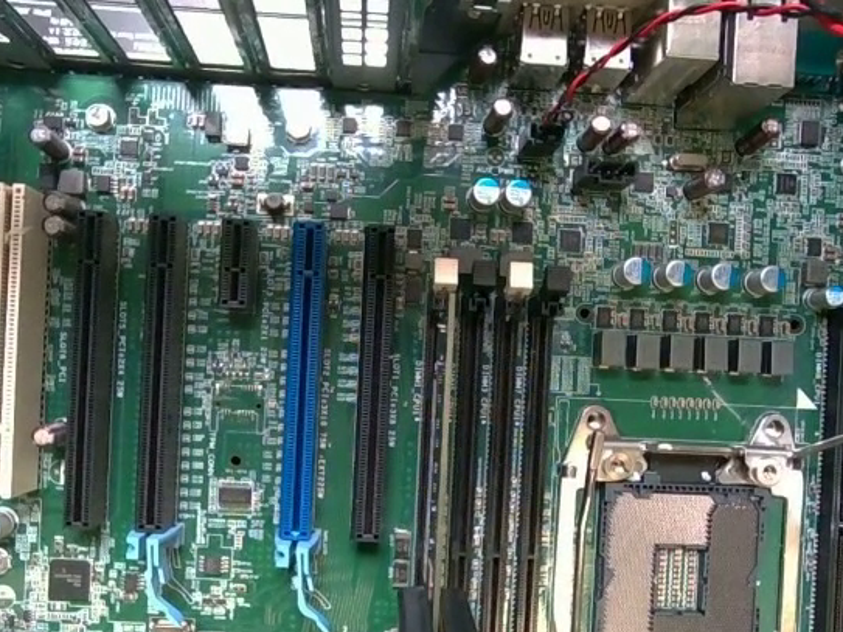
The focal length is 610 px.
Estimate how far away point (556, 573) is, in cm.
18.5
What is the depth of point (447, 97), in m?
0.18
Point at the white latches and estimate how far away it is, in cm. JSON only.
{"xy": [447, 274], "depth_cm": 16.5}
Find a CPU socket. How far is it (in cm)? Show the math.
Position in the image: (682, 576)
Edge pixels: (594, 574), (754, 583)
Size in the image = sqrt((754 - 594)^2 + (583 - 574)^2) = 160 px
True size ≈ 5.0 cm
Distance = focal length * true size / size in the image = 610 * 5.0 / 160 = 19.1 cm
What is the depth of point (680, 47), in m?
0.16
